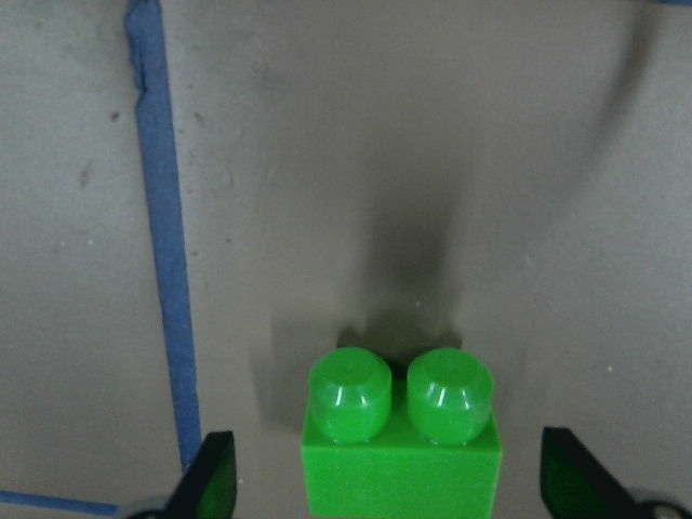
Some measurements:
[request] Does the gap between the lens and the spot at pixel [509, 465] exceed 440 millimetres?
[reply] no
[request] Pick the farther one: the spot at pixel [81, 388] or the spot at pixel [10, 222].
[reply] the spot at pixel [81, 388]
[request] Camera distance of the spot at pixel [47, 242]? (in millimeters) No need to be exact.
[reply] around 159 millimetres
